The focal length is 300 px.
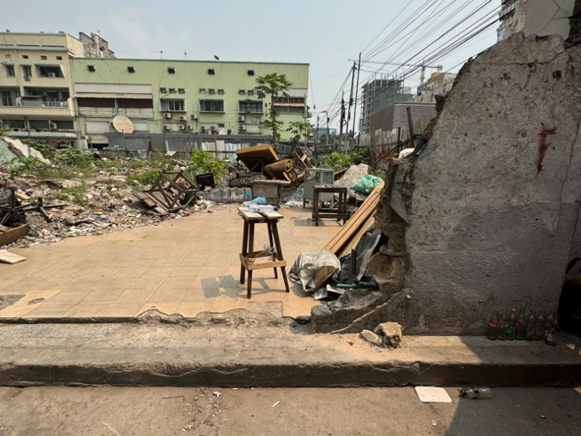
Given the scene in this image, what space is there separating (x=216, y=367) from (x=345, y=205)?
6.07 metres

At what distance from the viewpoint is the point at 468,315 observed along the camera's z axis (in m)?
2.81

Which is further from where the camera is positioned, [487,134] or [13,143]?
[13,143]

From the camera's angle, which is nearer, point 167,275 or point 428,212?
point 428,212

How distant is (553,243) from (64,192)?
11.1m

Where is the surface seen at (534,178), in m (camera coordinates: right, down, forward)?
(2.05, -0.33, 2.54)

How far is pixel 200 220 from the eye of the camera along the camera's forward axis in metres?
8.35

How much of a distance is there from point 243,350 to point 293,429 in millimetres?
737

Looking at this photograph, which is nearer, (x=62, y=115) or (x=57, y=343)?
(x=57, y=343)

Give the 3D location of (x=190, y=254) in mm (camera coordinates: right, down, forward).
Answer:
(-1752, 644, 5312)

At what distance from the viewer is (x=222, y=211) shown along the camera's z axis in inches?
387

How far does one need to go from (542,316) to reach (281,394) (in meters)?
2.43

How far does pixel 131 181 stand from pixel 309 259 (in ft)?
32.4

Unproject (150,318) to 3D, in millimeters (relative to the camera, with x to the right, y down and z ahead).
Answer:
(-1485, 1068, 3215)

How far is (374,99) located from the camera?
25797 millimetres

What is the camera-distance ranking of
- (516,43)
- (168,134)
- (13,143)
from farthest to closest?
(168,134)
(13,143)
(516,43)

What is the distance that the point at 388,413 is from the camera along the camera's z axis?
2.25 m

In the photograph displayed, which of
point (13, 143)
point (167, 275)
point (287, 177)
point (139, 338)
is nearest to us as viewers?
point (139, 338)

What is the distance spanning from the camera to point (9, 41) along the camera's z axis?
36.2m

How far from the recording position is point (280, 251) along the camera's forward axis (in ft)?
12.6

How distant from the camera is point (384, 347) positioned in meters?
2.64

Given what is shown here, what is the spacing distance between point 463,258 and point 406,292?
0.58 metres

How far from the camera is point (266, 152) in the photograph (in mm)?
12969
